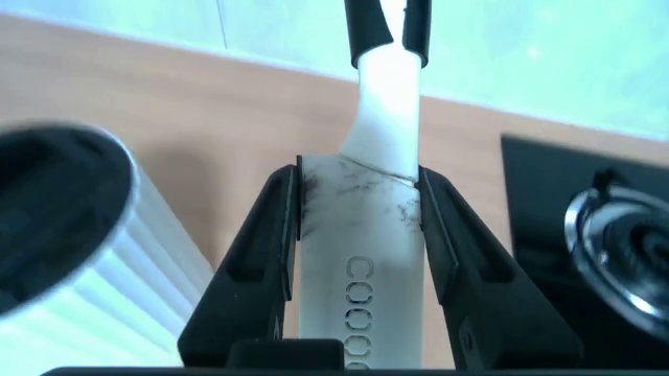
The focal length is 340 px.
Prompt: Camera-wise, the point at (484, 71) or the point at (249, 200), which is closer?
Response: the point at (249, 200)

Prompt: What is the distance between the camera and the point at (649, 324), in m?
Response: around 0.410 m

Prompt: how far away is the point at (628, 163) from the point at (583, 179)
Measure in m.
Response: around 0.091 m

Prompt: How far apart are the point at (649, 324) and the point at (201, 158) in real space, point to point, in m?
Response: around 0.632 m

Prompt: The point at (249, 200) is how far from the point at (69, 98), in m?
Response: around 0.402 m

